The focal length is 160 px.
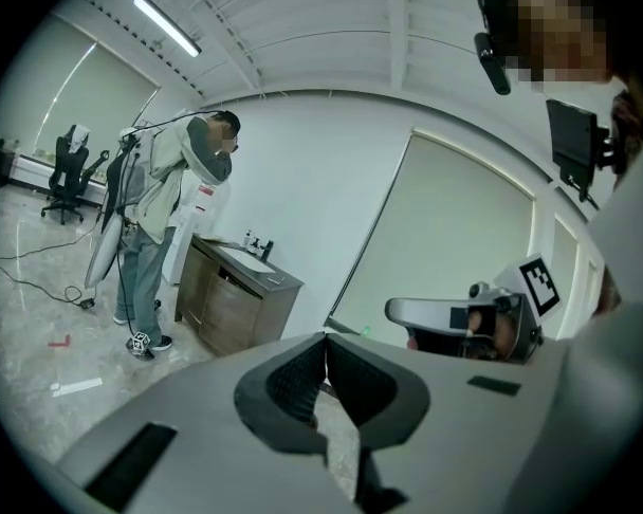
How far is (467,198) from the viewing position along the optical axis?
1.102 m

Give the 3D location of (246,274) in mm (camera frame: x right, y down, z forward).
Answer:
(-417, 98, 847)

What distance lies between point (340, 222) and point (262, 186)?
895 millimetres

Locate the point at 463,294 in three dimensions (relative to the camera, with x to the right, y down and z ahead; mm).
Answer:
(1191, 317, 1060)

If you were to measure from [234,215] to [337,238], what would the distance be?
3.769 feet

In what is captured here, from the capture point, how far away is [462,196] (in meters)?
1.118

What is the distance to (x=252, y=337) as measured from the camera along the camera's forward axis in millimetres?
815

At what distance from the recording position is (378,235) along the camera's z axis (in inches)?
52.06

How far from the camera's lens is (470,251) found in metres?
1.074

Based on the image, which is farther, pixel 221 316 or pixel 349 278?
pixel 349 278

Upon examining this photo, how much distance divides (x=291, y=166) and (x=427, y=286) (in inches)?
64.45

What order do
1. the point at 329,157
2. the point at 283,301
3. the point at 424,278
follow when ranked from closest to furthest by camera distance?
the point at 283,301 → the point at 424,278 → the point at 329,157

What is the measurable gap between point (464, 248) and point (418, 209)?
1.725 ft

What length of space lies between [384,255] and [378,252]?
6.0cm

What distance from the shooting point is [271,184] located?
1.455m

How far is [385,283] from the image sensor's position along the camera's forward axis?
1.265 meters

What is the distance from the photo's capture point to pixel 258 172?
152.8 centimetres

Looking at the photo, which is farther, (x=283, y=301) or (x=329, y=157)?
(x=329, y=157)

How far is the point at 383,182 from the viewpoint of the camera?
3.827 feet

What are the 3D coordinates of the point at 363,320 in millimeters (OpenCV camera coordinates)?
(355, 547, 1284)

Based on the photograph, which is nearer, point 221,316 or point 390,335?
point 221,316

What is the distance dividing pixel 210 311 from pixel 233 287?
261 millimetres

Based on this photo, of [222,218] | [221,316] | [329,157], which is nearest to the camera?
[221,316]
